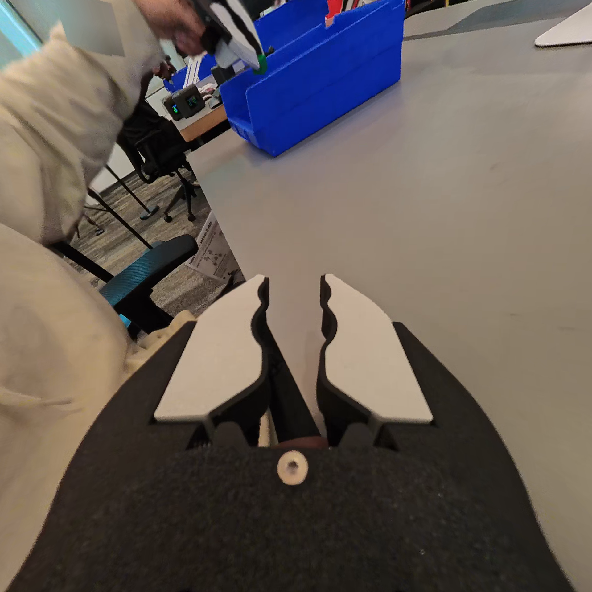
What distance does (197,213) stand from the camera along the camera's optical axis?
2314mm

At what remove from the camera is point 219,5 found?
362 millimetres

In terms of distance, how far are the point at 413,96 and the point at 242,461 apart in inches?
20.11

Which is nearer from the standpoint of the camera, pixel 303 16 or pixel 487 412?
pixel 487 412

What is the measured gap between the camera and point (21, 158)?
31.1 cm

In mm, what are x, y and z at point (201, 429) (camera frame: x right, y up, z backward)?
(-23, -33, -61)

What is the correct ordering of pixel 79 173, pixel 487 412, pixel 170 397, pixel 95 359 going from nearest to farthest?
pixel 170 397 → pixel 487 412 → pixel 95 359 → pixel 79 173

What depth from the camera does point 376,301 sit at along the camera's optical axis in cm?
18.8

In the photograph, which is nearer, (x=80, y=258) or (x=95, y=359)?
(x=95, y=359)

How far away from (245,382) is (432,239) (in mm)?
197

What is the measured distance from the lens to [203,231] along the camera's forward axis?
75.2 centimetres

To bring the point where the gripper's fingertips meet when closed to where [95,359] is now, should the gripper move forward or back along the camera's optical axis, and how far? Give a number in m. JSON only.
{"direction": "forward", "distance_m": 0.107}

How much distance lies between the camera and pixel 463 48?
42.5cm

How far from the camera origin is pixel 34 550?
0.04 metres

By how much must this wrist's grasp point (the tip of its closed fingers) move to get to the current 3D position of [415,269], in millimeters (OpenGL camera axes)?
(93, 11, -49)

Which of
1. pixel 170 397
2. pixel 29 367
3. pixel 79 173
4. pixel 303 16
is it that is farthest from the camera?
pixel 303 16

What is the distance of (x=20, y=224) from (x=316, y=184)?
37.7cm

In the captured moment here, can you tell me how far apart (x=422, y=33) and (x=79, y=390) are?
902 millimetres

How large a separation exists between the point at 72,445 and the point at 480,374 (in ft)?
0.96

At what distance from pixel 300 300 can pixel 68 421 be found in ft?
0.70

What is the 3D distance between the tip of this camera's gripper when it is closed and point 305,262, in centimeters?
10.3

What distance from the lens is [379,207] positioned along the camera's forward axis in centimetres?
25.3

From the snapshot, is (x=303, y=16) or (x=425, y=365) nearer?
(x=425, y=365)

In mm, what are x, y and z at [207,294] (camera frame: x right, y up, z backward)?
(-544, 8, -1519)

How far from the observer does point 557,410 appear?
0.382 feet

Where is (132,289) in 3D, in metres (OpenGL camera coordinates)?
(-0.274, 0.012, -0.415)

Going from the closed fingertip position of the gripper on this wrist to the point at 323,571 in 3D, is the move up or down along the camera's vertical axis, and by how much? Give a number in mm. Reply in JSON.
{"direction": "down", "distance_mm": 51}
